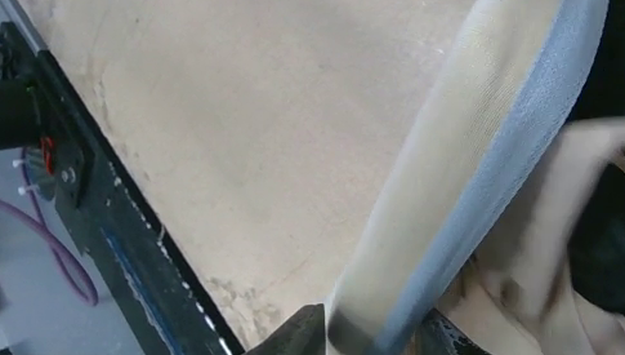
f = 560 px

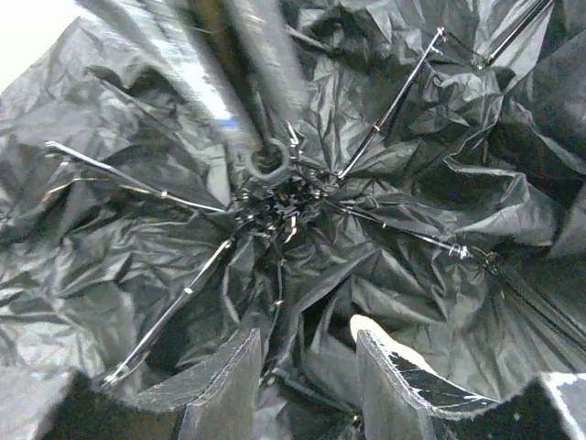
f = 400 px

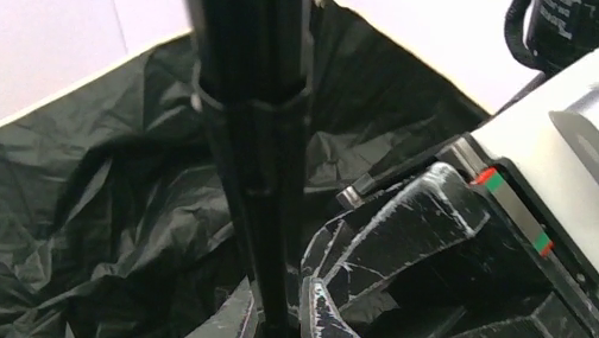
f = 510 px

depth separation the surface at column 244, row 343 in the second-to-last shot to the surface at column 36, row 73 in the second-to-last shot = 0.286 m
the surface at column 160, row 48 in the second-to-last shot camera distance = 0.081 m
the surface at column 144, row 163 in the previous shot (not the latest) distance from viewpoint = 0.354 m
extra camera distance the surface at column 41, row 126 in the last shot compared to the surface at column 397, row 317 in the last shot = 0.118 m
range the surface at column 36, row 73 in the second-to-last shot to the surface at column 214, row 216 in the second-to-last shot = 0.248 m
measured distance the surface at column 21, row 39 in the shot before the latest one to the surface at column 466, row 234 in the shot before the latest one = 0.462 m
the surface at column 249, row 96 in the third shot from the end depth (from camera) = 0.318 m
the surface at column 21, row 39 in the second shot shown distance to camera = 0.416 m
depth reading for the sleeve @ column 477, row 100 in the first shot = 0.105 m
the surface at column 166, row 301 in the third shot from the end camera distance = 0.446 m
